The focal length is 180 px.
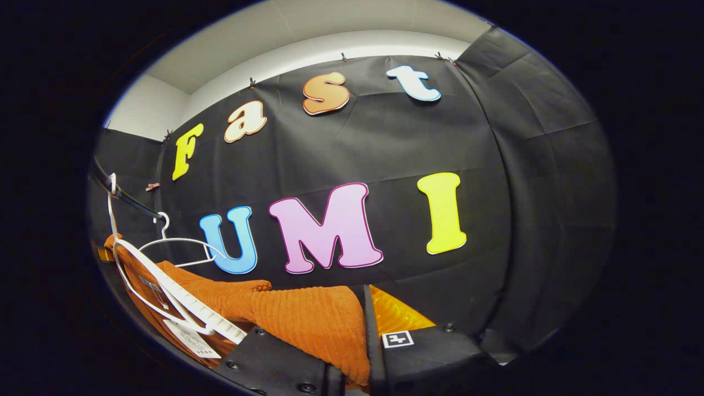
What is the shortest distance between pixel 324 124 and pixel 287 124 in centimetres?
15.2

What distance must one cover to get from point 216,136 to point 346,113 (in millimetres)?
607

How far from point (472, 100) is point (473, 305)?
3.323ft

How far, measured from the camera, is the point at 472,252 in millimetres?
482

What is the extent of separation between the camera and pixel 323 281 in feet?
1.728

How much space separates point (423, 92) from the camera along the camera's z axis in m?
0.571

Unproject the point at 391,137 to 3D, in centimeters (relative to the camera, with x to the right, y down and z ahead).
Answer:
(13.2, -23.3, 56.1)

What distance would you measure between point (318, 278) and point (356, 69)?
0.979 meters

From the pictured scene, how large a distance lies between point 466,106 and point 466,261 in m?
0.708

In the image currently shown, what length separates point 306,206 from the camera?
55.5 cm

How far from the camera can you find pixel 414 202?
0.522 meters

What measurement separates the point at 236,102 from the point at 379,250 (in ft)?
3.244

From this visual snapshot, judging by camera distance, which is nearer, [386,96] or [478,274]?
[478,274]

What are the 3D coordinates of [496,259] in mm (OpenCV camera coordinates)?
(544, 254, 465)

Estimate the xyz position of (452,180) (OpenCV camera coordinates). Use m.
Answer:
(0.330, -0.068, 0.515)

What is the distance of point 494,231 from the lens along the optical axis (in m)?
0.481

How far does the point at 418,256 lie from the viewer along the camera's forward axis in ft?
1.646

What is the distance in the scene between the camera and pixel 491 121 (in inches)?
20.84

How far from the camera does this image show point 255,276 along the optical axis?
544mm
